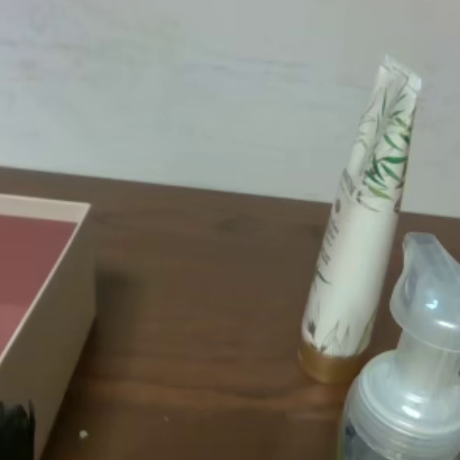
20 mm wide hole, the white leaf-printed tube pass or not
Reply YES or NO.
Answer: NO
Is the white leaf-printed tube or the bottle near [407, 406] the nearer one?
Answer: the bottle
wondering how long the white leaf-printed tube is
Answer: 207 mm
Can you measure the bottle near [407, 406] to the white leaf-printed tube near [353, 261]?
Answer: 145 mm
